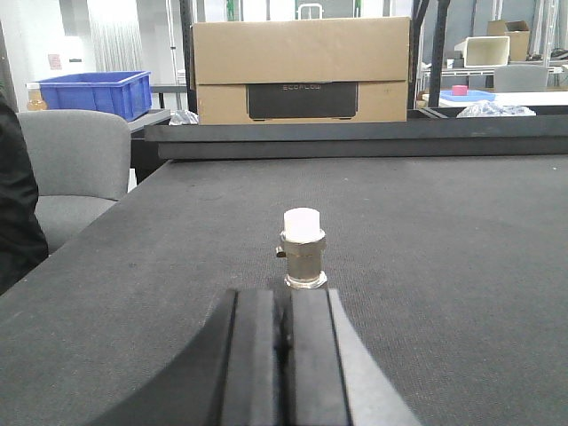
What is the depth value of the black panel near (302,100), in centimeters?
Close to 91.5 cm.

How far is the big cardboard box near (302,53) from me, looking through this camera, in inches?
Depth: 35.0 in.

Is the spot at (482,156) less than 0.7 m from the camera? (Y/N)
N

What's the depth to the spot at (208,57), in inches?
The camera is 35.3 in from the spot at (208,57).

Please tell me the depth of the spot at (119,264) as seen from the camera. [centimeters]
About 51.7 cm from the camera.

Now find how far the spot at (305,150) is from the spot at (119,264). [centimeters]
Close to 51.3 cm.

